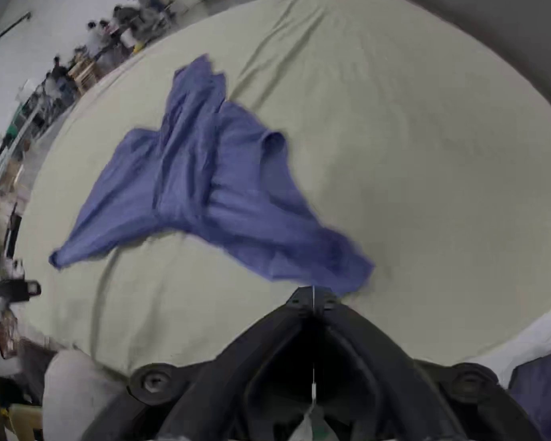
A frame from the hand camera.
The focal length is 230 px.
range to pixel (x=371, y=294)	8 inches.
camera range to pixel (x=437, y=320)	7 inches.
which farther pixel (x=238, y=166) vs pixel (x=446, y=200)	Pixel (x=238, y=166).
sensor-to-pixel (x=148, y=151) distance	16 inches.
distance pixel (x=494, y=94) to pixel (x=238, y=166)	18 inches.
pixel (x=503, y=98) distance to camera	9 inches.
lens-to-pixel (x=494, y=94) distance	9 inches.
